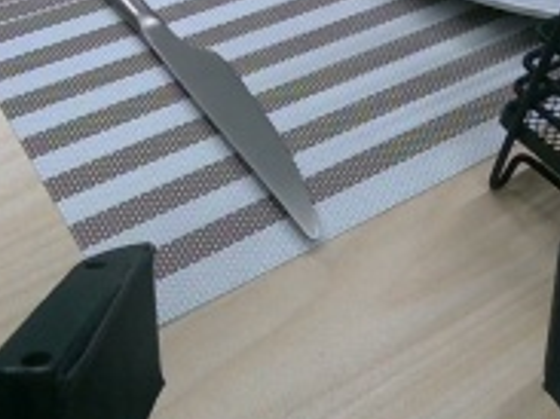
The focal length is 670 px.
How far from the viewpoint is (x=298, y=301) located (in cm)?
20.0

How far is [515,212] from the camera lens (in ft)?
0.73

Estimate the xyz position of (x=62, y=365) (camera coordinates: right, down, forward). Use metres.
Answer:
(-0.023, 0.016, 0.069)

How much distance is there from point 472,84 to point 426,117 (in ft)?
0.09

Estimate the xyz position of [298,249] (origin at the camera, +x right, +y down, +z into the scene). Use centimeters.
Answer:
(0.6, 1.3, 21.1)

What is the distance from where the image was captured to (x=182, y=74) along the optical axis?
0.26 m

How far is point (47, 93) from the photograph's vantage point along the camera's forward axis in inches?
10.05

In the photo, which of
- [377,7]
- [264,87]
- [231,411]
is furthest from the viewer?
[377,7]

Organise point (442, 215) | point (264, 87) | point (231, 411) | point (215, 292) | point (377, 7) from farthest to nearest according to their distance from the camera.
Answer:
point (377, 7), point (264, 87), point (442, 215), point (215, 292), point (231, 411)

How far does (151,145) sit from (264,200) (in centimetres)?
4.7

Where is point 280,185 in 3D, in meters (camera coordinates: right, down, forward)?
(0.000, -0.008, 0.222)

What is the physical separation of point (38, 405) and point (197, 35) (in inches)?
9.05

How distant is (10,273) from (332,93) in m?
0.13

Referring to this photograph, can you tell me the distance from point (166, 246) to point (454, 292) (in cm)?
9.1

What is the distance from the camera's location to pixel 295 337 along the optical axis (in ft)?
0.63

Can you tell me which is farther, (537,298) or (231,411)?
(537,298)

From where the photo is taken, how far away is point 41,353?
0.07 m

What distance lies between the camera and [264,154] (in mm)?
230

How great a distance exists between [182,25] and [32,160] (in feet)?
0.29

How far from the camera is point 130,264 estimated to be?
0.307 ft

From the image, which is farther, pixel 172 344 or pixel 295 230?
pixel 295 230

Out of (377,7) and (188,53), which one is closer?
(188,53)

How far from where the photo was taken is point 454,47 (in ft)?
0.91
